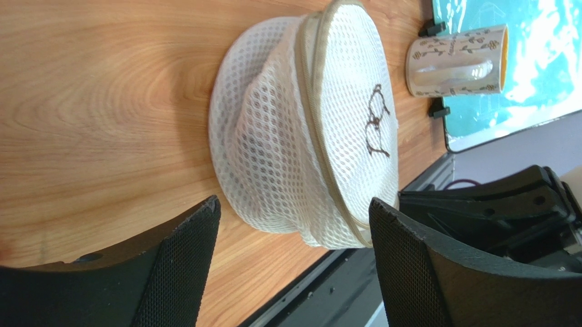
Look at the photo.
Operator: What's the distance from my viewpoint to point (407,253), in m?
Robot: 0.10m
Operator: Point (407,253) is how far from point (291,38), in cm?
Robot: 12cm
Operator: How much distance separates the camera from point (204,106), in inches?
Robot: 7in
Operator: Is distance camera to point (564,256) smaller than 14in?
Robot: Yes
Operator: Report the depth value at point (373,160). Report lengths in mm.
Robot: 207mm
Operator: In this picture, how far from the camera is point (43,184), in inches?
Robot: 5in
